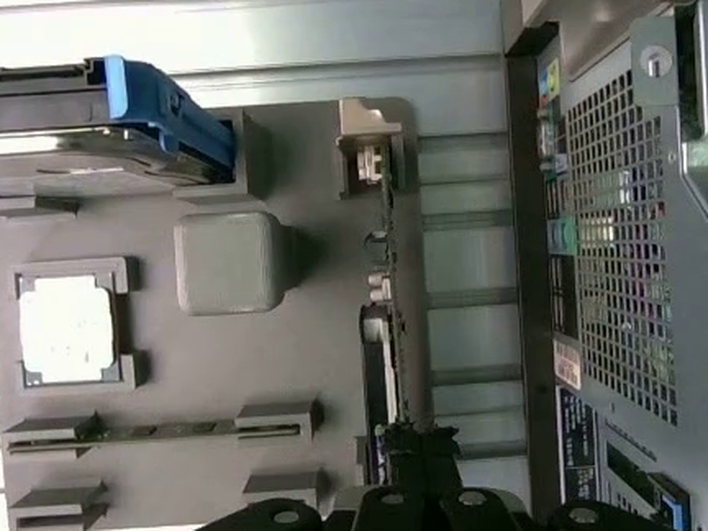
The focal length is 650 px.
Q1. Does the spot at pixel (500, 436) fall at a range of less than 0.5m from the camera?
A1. Yes

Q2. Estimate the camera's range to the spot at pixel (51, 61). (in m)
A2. 0.333

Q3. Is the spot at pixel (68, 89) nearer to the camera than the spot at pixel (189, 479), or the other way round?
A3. spot at pixel (68, 89)

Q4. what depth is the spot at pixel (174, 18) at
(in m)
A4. 0.329

